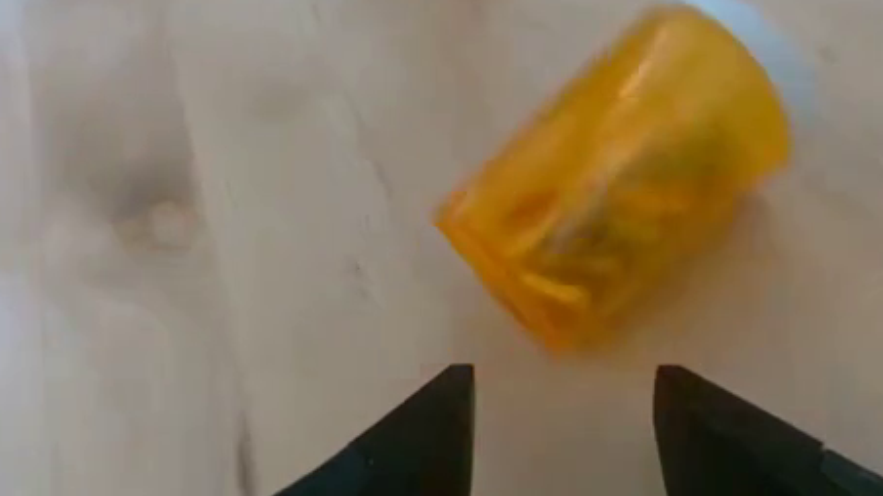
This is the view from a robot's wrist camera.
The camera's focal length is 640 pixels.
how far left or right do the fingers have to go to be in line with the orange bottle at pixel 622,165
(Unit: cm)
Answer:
right 0.9
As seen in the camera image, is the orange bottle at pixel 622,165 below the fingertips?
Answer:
no
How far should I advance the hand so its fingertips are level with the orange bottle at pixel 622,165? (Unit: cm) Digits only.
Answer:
2.3
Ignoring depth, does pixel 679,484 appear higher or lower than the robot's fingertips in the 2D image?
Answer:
lower
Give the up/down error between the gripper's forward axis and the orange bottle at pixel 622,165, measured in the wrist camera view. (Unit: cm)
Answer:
up 3.7
